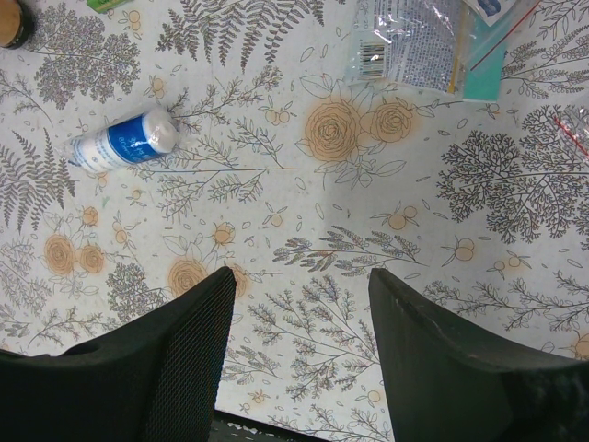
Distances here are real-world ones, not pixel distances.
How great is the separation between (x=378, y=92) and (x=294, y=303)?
6.44 inches

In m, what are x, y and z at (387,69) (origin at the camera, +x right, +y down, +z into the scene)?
(0.059, -0.096, 0.251)

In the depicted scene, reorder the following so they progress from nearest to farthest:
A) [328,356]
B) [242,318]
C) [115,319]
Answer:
[328,356]
[242,318]
[115,319]

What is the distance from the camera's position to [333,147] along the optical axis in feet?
0.923

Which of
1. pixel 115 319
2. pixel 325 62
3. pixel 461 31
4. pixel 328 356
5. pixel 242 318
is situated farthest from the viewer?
pixel 115 319

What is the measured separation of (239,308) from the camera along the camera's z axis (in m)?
0.321

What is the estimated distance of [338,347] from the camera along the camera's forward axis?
0.294 meters

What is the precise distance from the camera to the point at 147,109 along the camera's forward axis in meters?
0.333

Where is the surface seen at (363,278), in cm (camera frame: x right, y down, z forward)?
(5.0, 4.1, 28.2)

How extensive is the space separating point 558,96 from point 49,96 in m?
0.409

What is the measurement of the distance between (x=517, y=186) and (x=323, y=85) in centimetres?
14.4

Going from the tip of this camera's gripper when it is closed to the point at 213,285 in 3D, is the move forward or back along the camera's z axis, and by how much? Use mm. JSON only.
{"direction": "back", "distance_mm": 28}

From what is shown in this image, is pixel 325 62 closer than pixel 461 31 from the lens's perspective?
No

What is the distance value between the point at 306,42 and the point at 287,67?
0.070 ft

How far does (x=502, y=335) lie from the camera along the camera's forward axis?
253mm

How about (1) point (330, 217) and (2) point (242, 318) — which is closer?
(1) point (330, 217)

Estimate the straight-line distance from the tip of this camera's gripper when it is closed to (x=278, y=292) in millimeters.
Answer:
163

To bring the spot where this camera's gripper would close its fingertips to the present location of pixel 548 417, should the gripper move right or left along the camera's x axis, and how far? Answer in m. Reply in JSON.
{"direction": "right", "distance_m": 0.027}

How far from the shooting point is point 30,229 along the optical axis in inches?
15.59

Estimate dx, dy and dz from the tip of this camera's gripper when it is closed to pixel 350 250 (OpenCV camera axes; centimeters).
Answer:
(3.7, 0.1, 13.5)

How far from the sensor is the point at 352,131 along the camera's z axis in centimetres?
27.5

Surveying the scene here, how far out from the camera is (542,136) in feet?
0.771

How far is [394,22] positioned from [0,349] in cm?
49.5

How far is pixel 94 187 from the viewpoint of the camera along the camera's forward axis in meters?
0.362

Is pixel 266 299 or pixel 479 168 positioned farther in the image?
pixel 266 299

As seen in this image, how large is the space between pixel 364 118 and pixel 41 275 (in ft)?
1.139

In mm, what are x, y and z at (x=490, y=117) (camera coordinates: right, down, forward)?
(122, -64, 244)
